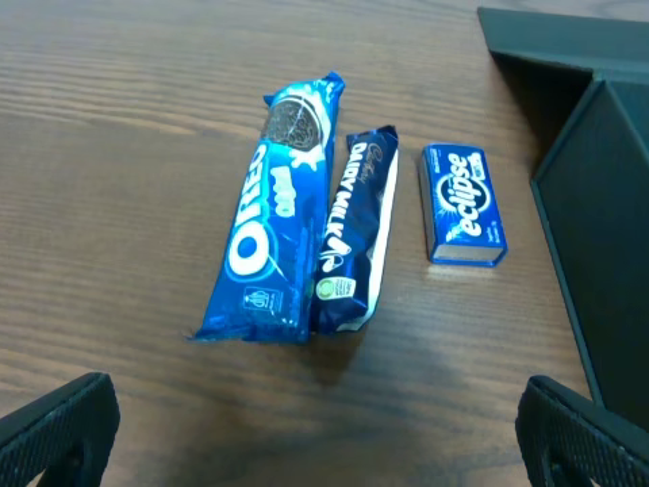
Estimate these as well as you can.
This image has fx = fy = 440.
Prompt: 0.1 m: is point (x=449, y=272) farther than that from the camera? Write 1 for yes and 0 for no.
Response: 1

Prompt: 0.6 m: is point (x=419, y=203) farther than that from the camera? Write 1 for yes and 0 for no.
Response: 0

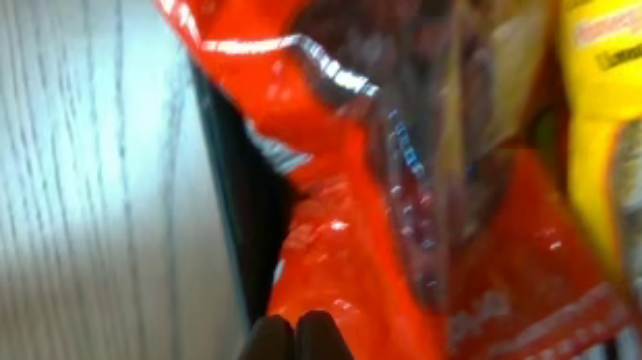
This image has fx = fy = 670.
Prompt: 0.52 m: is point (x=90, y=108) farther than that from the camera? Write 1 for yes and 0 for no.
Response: 0

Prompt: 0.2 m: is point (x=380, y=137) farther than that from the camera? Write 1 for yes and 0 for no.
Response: 0

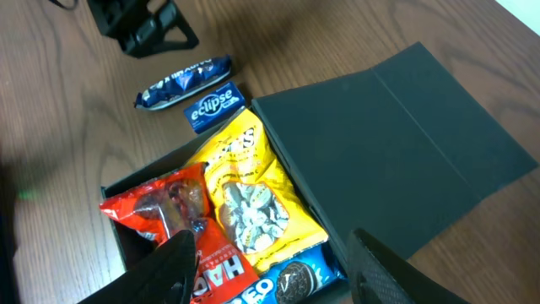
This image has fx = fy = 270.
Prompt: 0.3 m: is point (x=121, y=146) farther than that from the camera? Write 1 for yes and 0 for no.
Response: 1

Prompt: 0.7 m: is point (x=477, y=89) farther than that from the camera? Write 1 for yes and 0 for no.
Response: 0

